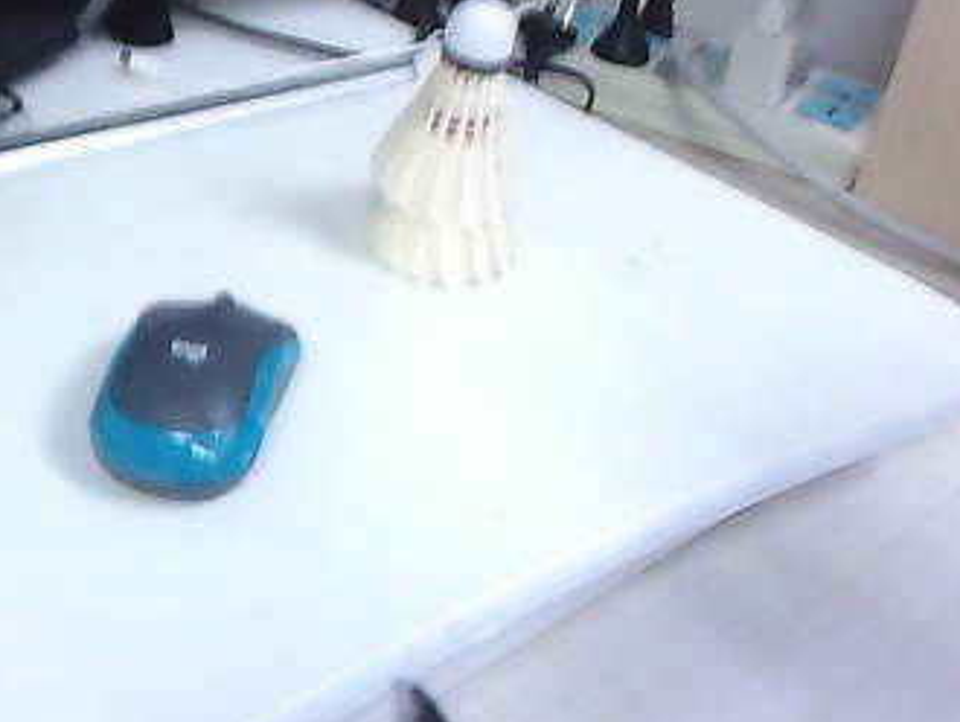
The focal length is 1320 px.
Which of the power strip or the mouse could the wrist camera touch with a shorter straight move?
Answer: the mouse
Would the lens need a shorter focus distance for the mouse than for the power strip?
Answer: yes
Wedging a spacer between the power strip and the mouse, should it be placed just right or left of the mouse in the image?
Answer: right
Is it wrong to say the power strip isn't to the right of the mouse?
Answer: yes
